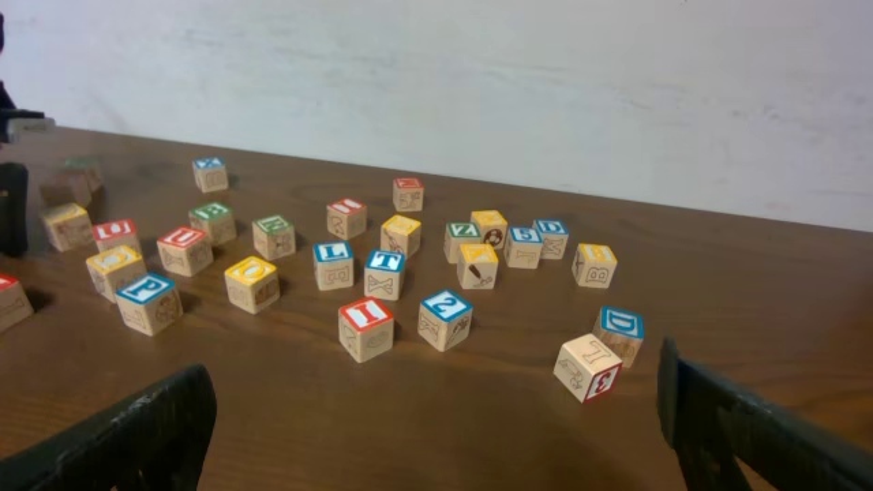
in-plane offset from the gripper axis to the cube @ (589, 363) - right 10 cm, down 13 cm
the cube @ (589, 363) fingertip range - 23 cm
